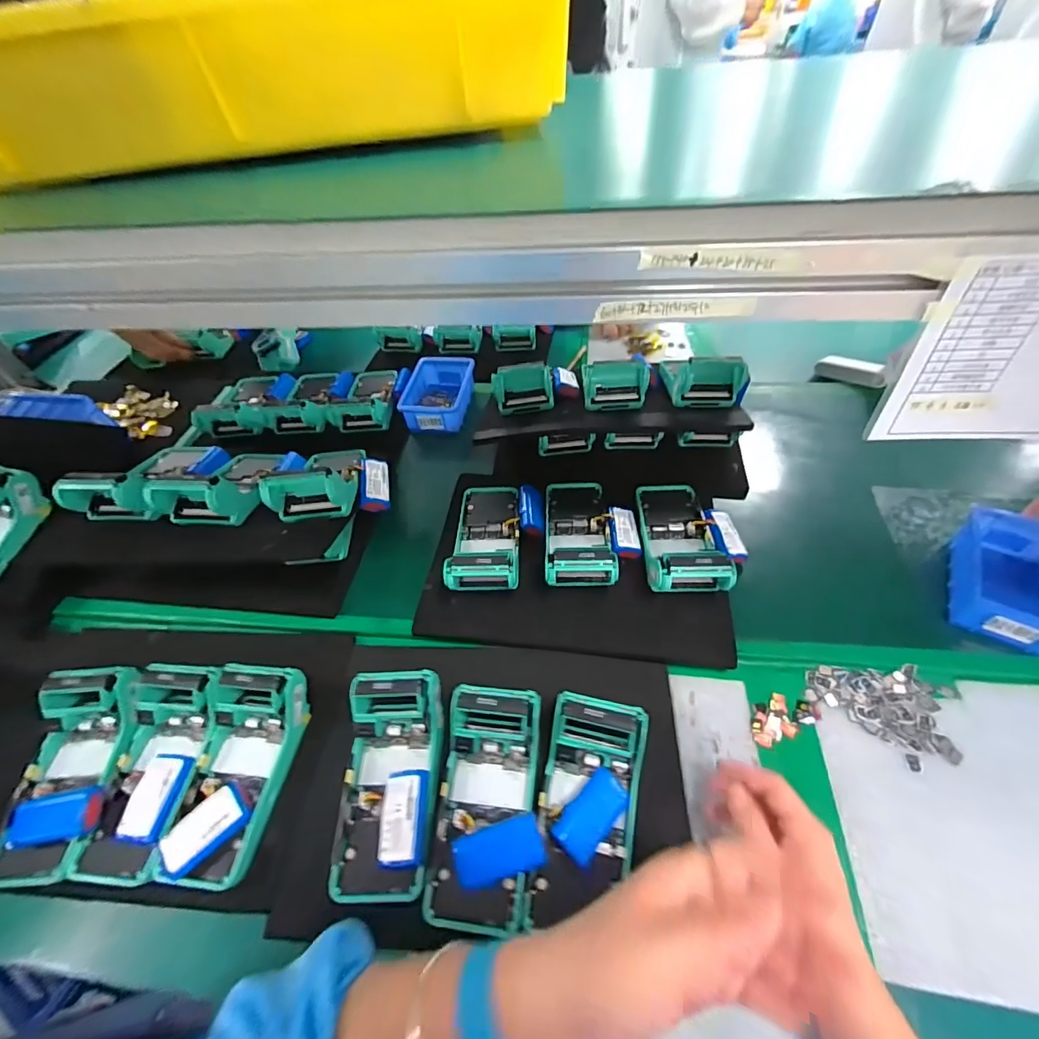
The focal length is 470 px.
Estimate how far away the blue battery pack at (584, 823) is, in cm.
38.0
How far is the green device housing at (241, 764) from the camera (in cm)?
41.7
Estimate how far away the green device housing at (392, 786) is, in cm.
39.9
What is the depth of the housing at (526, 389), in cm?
63.0
